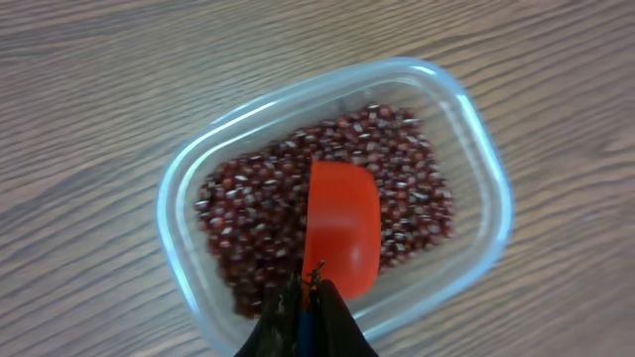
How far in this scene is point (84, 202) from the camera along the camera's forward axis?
20.0cm

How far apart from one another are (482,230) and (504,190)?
0.86 inches

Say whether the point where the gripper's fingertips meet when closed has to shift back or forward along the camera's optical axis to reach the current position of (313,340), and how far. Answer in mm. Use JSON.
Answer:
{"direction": "back", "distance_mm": 21}

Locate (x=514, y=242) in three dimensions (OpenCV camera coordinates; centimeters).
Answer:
(14.4, 4.7, 23.1)

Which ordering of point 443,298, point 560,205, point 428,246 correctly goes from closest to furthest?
point 443,298 → point 428,246 → point 560,205

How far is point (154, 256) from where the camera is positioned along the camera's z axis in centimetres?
20.3

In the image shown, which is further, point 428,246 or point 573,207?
point 573,207

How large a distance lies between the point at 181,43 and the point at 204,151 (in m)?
0.114

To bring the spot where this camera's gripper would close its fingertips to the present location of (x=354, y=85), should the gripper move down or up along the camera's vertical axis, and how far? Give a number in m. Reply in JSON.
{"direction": "up", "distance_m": 0.079}

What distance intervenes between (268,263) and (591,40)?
301mm

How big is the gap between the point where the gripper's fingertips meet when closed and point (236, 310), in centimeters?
7.9

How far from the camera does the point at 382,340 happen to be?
0.215 metres

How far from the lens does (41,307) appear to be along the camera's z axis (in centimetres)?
19.3

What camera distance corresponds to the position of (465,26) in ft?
0.793

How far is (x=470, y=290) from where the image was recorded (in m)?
0.225

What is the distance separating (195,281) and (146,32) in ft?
0.564

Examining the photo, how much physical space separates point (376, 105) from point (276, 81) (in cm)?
7.6

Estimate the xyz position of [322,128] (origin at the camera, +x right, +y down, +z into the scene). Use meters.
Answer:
(0.005, -0.028, 0.184)

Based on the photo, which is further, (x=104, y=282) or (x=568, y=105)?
(x=568, y=105)

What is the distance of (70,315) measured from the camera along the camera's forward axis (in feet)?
0.637

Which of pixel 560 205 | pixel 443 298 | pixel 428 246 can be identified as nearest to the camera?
pixel 443 298

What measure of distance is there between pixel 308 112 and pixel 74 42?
0.170 m

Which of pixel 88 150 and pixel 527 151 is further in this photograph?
pixel 527 151

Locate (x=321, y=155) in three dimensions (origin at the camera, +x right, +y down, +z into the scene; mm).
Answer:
(4, -12, 183)

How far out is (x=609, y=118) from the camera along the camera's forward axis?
249 millimetres

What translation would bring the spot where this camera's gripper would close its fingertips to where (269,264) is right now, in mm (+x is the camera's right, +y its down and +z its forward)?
(-24, 11, 74)

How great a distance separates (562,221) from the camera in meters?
0.237
